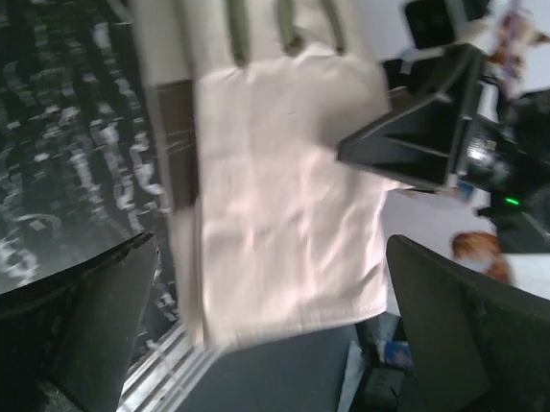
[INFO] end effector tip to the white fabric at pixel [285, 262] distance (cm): 8.0
